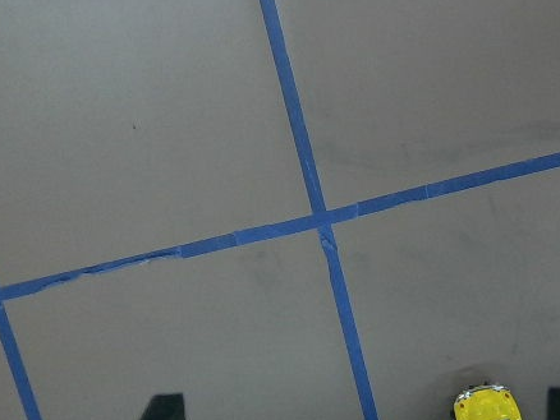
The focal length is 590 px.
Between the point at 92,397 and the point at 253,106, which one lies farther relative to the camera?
the point at 92,397

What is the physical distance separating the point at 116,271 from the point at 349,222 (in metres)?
0.17

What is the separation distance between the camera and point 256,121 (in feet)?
1.36

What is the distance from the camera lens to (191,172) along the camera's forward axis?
42.1cm

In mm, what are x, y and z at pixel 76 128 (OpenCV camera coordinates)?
(-141, -57, 419)

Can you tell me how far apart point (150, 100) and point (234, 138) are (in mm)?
63

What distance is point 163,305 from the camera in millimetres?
437

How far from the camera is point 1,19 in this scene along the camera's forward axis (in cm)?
41.0

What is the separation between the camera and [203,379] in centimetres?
44.5

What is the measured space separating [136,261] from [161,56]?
145 millimetres

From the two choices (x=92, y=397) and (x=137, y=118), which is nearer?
(x=137, y=118)

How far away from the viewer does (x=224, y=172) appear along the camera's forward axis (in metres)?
0.42

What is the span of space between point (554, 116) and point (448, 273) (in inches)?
5.26

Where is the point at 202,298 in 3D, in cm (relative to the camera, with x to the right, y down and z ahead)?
(-5.5, 6.3, 43.5)

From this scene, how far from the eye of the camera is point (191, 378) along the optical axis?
44.5cm

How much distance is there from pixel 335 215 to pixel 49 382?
0.24 m

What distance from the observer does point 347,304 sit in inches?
17.00

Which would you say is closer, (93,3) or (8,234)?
(93,3)

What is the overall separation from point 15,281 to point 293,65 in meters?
0.25

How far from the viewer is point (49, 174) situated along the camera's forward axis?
0.42m

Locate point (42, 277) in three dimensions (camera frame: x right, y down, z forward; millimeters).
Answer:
(-169, 48, 438)
